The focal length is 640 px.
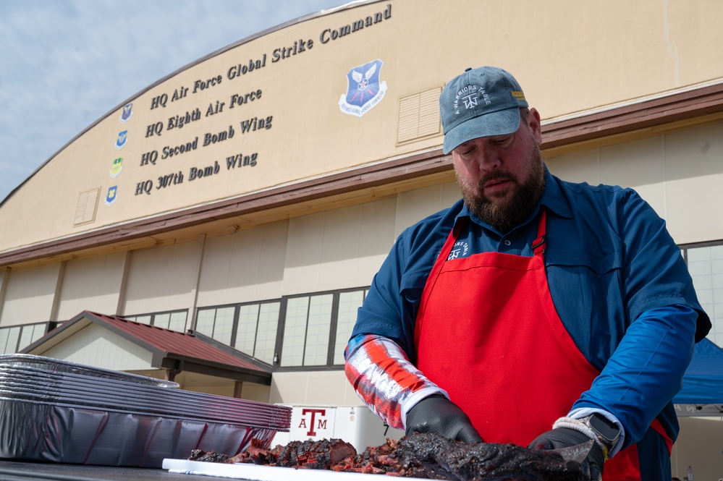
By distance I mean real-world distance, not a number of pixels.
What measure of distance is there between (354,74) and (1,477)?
43.3 feet

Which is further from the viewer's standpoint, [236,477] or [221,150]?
[221,150]

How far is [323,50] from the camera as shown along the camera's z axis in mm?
14414

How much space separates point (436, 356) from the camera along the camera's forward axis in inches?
80.7

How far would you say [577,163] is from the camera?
10328 mm

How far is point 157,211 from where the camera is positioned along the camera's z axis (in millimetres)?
16203

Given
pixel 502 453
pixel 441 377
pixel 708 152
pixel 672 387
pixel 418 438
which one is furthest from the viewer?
pixel 708 152

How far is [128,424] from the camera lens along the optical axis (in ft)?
6.10

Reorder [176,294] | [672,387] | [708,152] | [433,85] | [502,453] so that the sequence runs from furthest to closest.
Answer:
[176,294]
[433,85]
[708,152]
[672,387]
[502,453]

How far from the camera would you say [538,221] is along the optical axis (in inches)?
84.0

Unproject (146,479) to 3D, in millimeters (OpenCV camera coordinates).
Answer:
(-416, 462, 1229)

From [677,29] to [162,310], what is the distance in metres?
12.1

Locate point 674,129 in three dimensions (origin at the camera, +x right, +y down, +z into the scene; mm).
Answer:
(4615, -1631, 9352)

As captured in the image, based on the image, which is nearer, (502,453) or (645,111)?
(502,453)

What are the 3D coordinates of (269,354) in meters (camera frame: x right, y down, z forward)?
(-1.92, 2.39, 13.27)

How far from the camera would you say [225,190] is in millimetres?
14953

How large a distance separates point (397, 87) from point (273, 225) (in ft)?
13.4

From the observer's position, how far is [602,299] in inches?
74.1

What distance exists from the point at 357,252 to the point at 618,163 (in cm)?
499

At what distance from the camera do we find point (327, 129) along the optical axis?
44.6 feet

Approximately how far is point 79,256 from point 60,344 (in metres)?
4.67

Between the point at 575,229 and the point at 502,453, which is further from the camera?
the point at 575,229

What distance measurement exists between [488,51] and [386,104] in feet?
7.61
